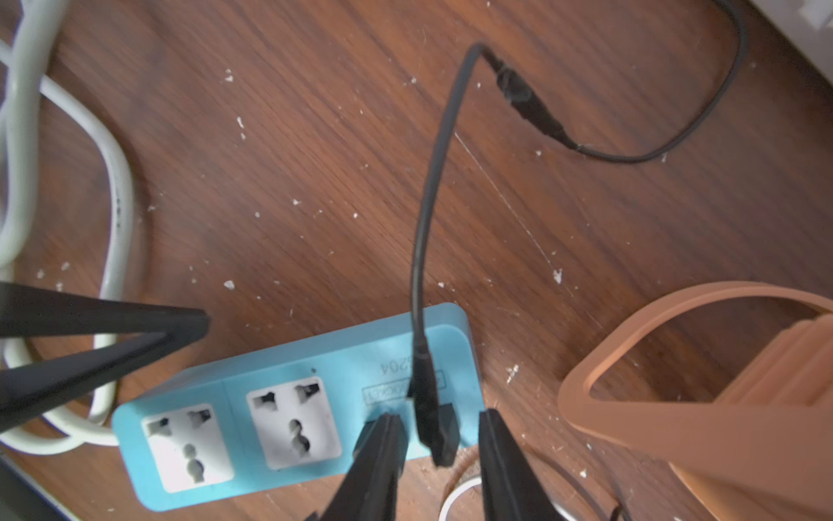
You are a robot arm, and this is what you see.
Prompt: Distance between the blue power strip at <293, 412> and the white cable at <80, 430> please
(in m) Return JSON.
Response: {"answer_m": 0.131}

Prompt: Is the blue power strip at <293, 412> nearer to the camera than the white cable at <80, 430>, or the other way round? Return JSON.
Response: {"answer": "blue power strip"}

